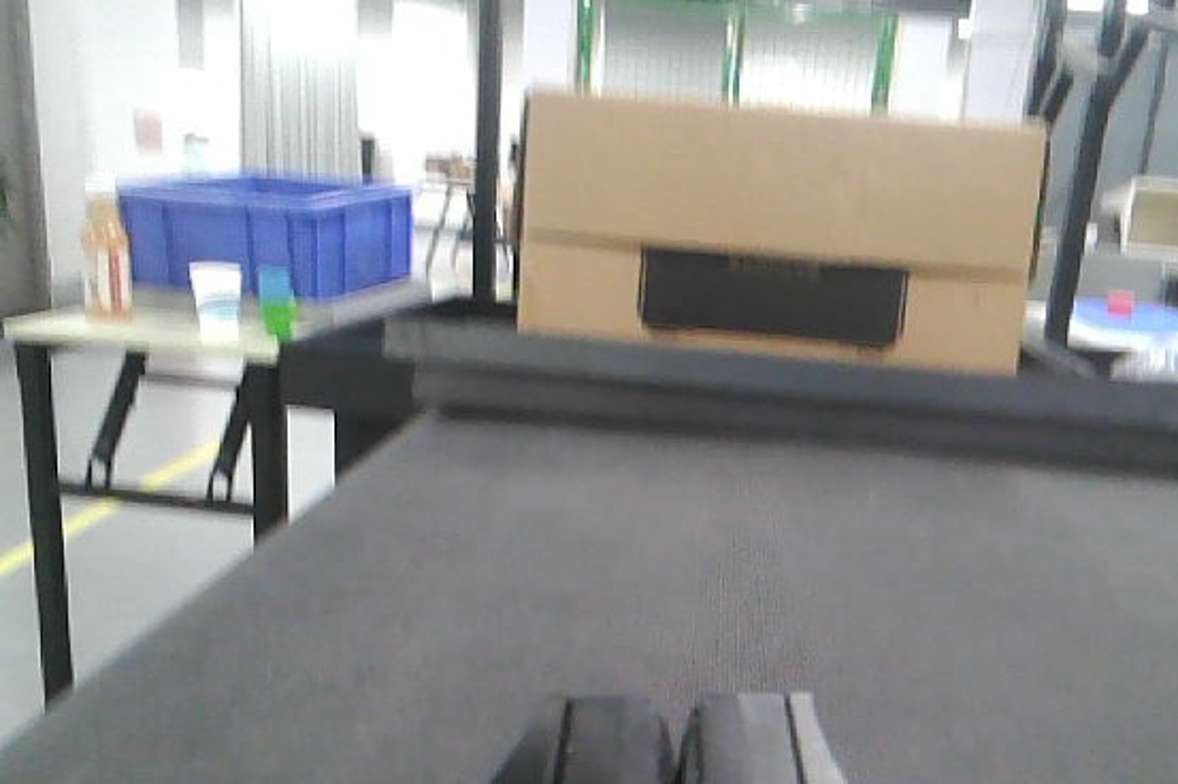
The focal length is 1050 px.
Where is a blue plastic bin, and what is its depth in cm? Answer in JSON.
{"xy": [267, 233], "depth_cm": 146.6}
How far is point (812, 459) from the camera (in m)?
0.914
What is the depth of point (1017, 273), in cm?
95.4
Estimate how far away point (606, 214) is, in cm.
94.2
